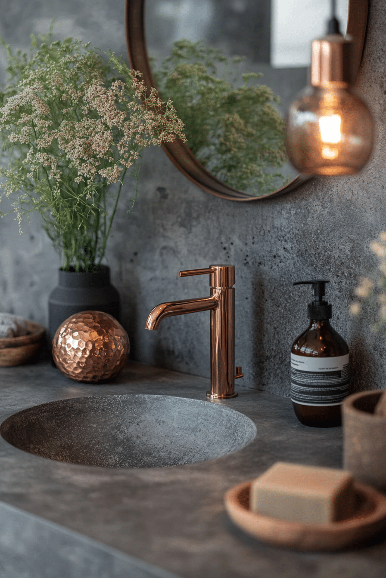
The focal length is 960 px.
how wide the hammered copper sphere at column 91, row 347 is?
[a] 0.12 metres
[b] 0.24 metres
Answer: a
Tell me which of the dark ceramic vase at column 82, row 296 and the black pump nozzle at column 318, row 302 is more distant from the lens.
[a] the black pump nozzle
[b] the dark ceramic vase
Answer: b
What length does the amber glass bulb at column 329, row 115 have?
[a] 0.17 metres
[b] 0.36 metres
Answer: a
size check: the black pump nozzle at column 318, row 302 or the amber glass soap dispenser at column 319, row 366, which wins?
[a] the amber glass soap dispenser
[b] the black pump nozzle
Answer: a
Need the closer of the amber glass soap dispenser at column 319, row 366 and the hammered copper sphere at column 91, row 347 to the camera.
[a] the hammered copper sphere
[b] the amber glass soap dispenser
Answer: b
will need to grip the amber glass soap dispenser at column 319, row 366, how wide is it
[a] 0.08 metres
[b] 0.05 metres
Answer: a
